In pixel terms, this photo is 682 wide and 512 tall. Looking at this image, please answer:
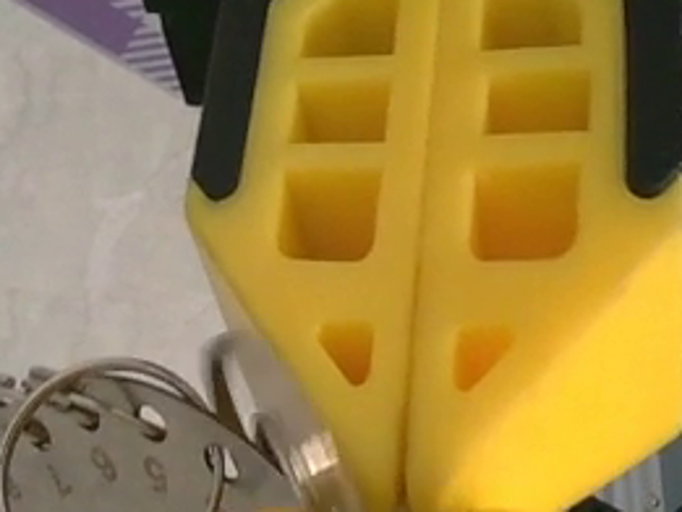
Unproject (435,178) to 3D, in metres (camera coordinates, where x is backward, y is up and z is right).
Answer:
(-0.098, 0.007, 0.009)

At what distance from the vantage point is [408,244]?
0.316ft

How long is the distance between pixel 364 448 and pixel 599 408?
0.89 inches

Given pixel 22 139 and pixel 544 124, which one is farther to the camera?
pixel 22 139

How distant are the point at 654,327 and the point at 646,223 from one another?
10 mm

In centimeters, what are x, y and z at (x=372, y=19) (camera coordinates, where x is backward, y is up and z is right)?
(-11.3, 2.7, 0.4)

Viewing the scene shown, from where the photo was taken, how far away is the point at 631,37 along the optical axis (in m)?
0.10

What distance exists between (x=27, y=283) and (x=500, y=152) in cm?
45.0

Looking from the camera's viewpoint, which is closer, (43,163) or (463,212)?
(463,212)

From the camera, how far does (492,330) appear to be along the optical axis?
0.09 m

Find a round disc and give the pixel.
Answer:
[95, 466]

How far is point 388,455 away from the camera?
3.53 inches

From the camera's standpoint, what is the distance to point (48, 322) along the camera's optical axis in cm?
50.7

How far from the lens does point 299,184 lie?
103 millimetres

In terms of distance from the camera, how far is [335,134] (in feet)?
0.36

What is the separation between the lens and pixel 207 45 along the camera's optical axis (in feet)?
0.51

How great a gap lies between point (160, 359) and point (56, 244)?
8.1 cm

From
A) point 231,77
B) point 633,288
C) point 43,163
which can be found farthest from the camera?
point 43,163
